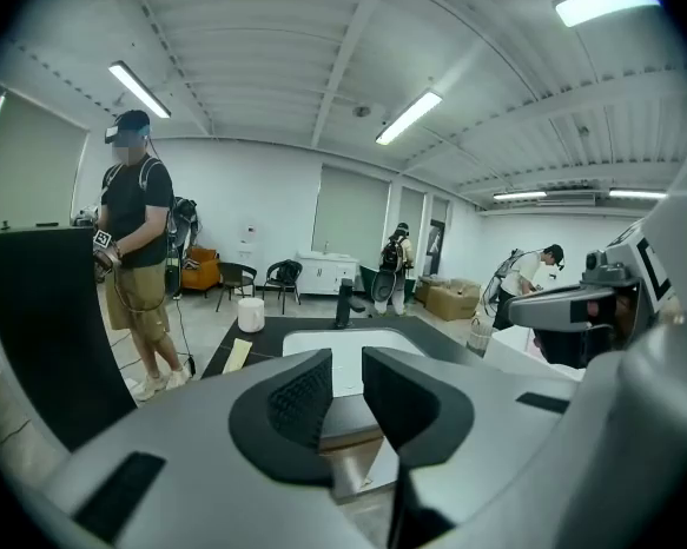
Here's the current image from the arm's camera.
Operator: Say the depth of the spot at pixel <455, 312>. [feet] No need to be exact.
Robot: 9 ft
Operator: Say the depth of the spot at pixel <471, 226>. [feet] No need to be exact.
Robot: 14 ft
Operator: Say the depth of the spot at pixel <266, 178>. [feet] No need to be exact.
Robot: 9 ft
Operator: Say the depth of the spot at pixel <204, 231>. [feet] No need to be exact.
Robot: 8 ft
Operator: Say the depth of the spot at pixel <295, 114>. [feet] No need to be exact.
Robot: 6 ft
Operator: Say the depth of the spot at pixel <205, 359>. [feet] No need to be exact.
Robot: 4 ft
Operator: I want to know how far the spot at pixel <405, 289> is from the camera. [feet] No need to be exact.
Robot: 11 ft
